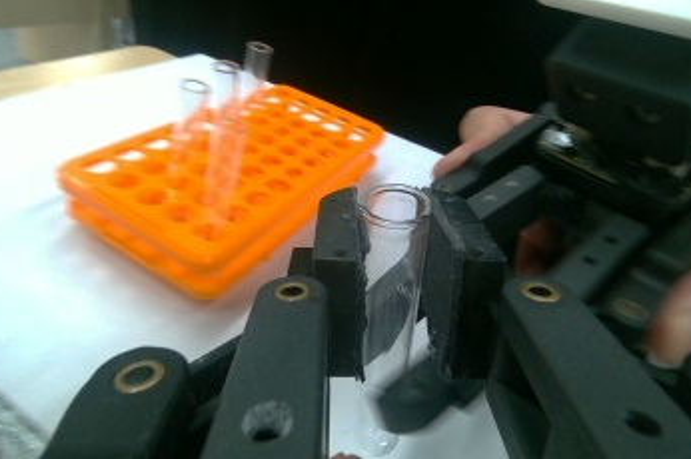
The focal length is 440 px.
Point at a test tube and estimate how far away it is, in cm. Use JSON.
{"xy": [390, 322], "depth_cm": 9.6}
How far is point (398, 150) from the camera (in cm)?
48.2
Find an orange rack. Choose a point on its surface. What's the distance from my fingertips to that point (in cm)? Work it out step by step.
Where the fingertips would meet: at (383, 227), depth ≈ 11.2 cm
Orange rack: at (134, 186), depth ≈ 26.0 cm
Forward = object depth - fingertip depth = 26.0 - 11.2 = 14.8 cm
Right of the fingertips ≈ -13.6 cm
Down from the fingertips ≈ -2.2 cm
Distance = sqrt(forward^2 + right^2 + down^2) = sqrt(14.8^2 + (-13.6)^2 + (-2.2)^2) = 20.2 cm
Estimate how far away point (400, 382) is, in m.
0.097
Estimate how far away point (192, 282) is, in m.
0.246
